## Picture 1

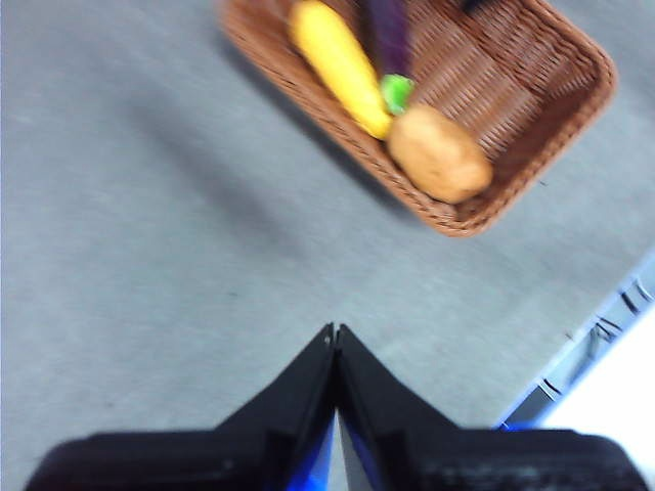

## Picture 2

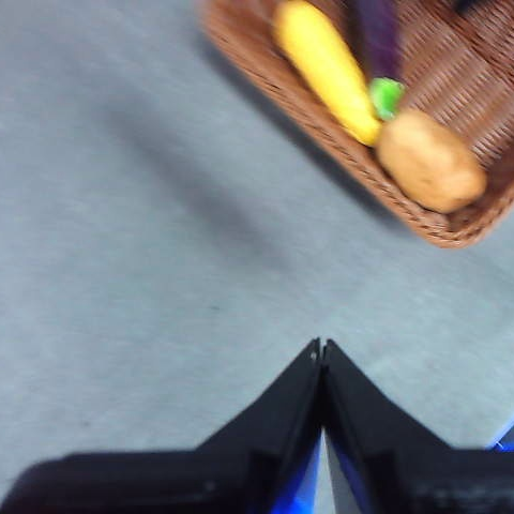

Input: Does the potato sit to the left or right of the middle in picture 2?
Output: right
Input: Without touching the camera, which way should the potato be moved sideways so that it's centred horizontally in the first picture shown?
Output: left
